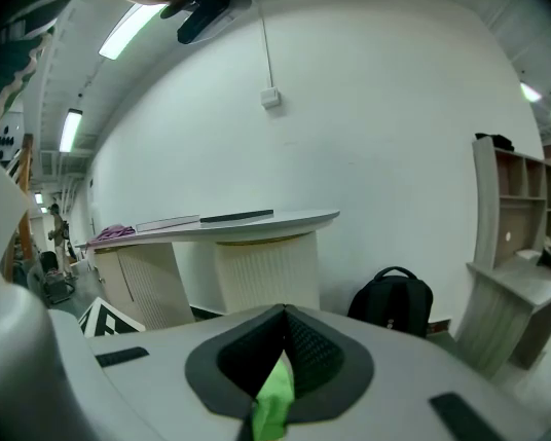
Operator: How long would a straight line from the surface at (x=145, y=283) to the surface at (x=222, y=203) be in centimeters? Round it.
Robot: 53 cm
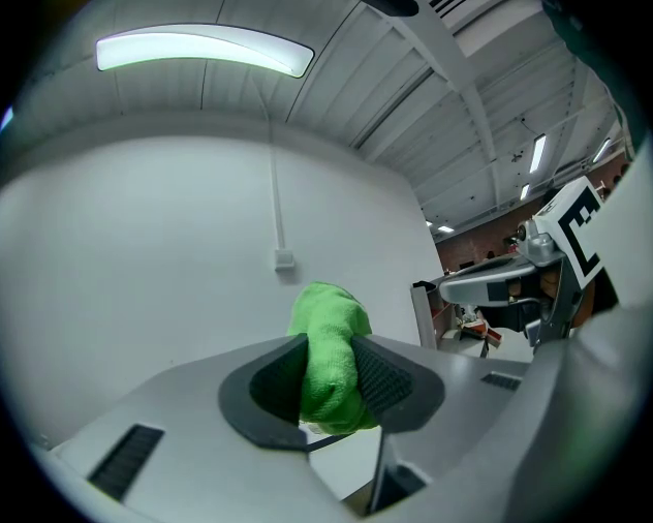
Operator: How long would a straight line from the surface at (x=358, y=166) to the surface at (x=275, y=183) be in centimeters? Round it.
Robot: 89 cm
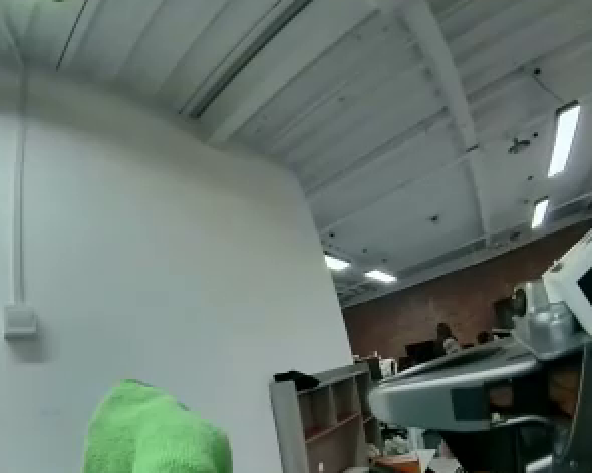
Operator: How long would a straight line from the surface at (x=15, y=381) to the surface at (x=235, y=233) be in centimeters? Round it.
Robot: 115 cm
